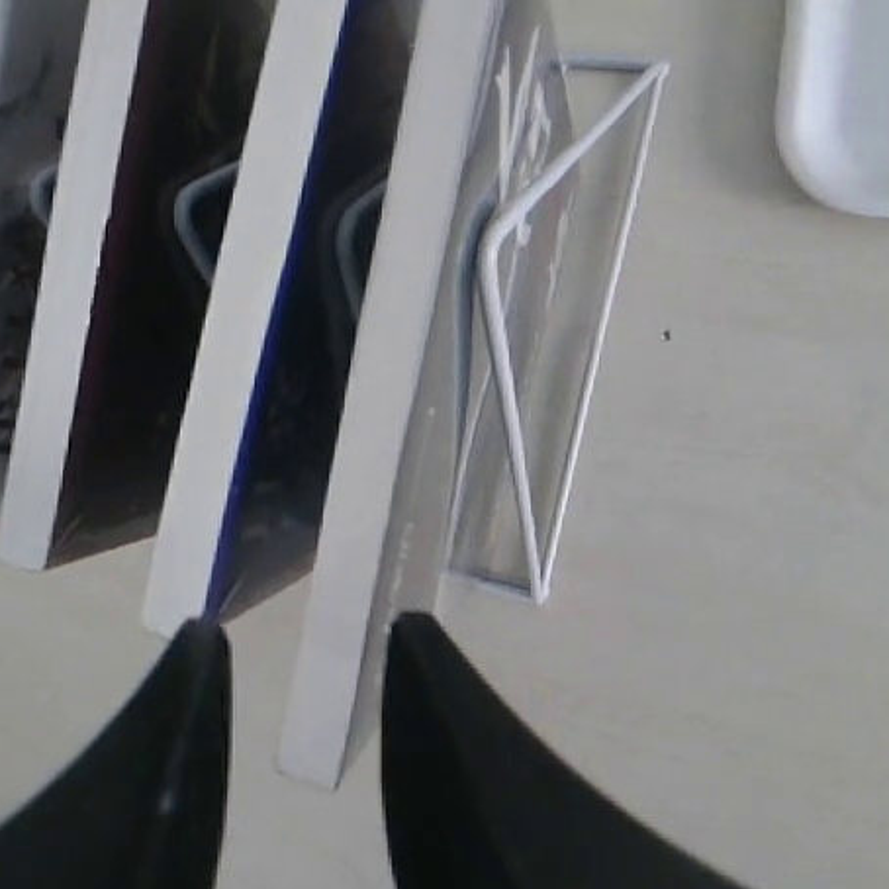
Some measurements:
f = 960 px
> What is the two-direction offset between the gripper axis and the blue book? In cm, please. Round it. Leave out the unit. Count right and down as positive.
-1, -2
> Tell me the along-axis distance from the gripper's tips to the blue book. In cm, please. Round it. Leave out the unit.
5
